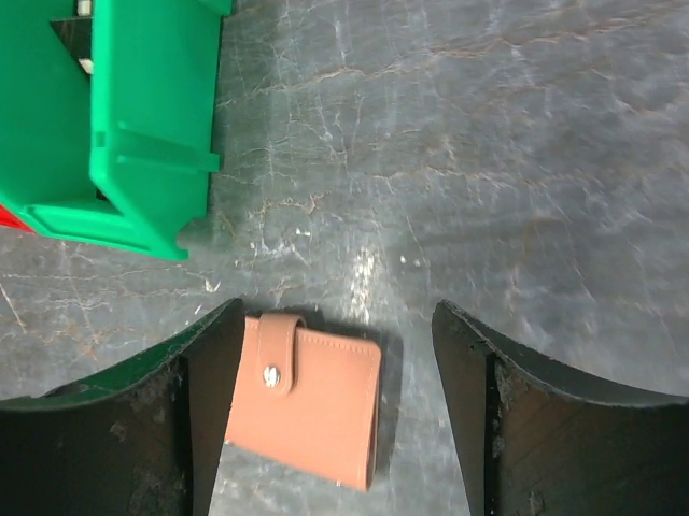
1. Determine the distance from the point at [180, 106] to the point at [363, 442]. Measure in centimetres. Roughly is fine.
19 cm
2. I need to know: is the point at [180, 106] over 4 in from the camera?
Yes
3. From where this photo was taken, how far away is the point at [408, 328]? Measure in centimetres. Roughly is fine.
21 cm
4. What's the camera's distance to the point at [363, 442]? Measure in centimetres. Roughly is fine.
20 cm
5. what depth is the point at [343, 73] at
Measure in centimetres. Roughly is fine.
22 cm
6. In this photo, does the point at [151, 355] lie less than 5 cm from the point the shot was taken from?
No
